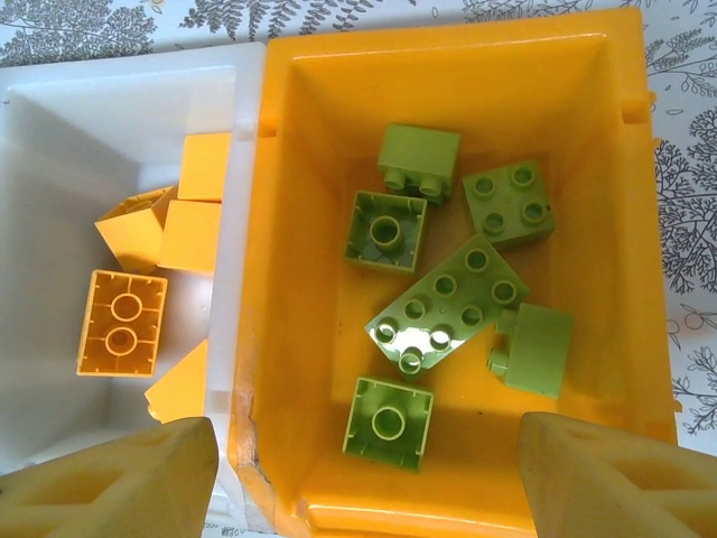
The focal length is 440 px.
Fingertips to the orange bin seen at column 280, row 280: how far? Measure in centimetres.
7 centimetres.
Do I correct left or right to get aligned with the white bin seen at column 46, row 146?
Left.
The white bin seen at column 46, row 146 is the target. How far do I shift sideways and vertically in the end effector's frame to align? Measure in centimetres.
Left: 14 centimetres, up: 4 centimetres.
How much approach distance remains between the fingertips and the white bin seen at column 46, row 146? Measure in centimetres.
13 centimetres.
